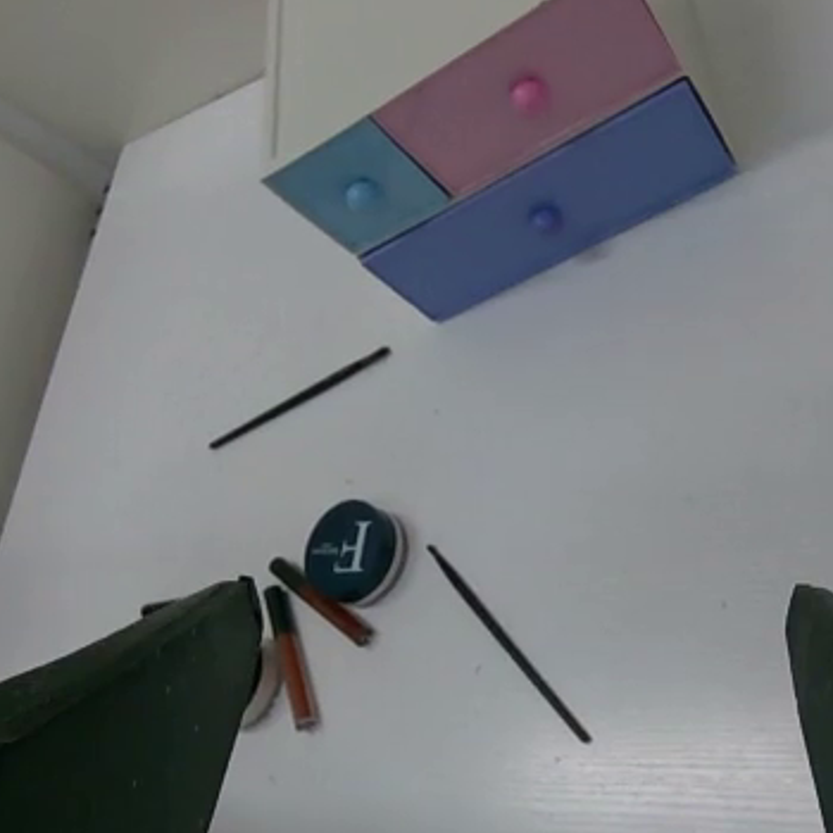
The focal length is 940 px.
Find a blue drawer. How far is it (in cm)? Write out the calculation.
Location: (653, 155)
Opposite edges: (401, 294), (712, 124)
Apparent size = √((712 − 401)² + (294 − 124)²) = 354 px
True size ≈ 22.0 cm
Distance from the camera = focal length × true size ÷ apparent size = 940 × 22.0 ÷ 354 = 58.4 cm
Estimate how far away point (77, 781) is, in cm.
9.5
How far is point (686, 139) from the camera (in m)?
0.529
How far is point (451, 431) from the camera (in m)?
0.598
